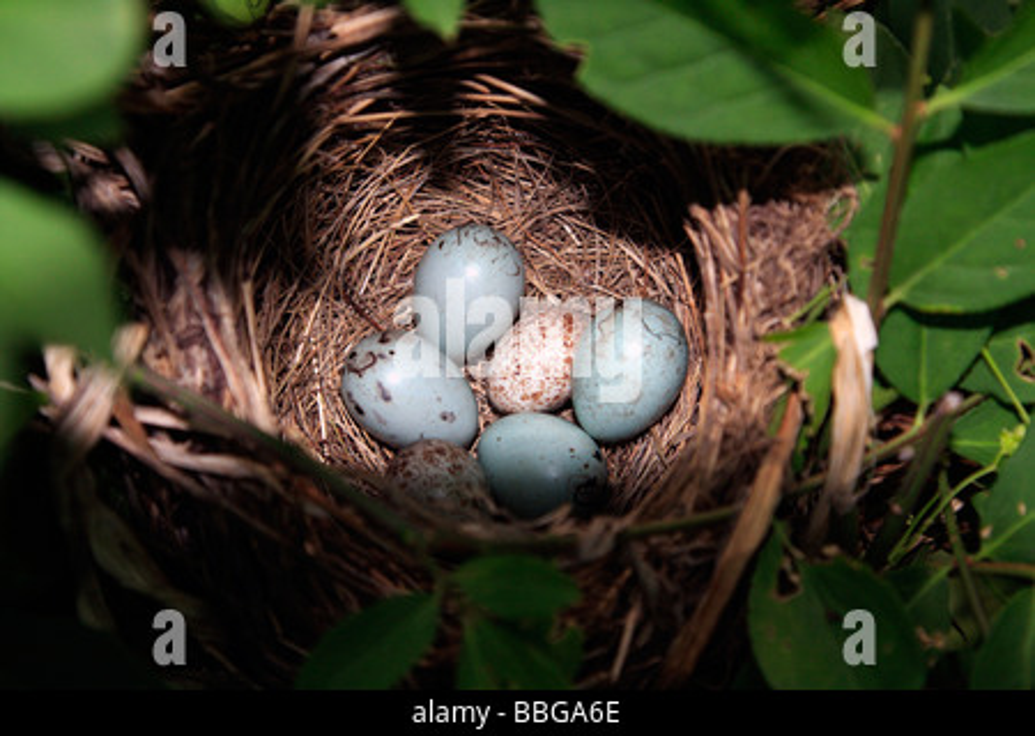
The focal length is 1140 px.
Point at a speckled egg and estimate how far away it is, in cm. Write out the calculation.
Location: (629, 369)
Endpoints: (596, 438), (658, 304)
Size in pixels = sqrt((658 - 596)**2 + (438 - 304)**2) = 148 px
True size ~ 2.5 cm
Distance = focal length * true size / size in pixels = 1140 * 2.5 / 148 = 19.3 cm
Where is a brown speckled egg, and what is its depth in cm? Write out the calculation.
Location: (537, 362)
Endpoints: (502, 412), (571, 307)
Size in pixels = sqrt((571 - 502)**2 + (412 - 307)**2) = 126 px
True size ~ 2.3 cm
Distance = focal length * true size / size in pixels = 1140 * 2.3 / 126 = 20.8 cm
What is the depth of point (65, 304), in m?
0.09
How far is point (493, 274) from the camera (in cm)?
20.7
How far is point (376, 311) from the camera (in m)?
0.22
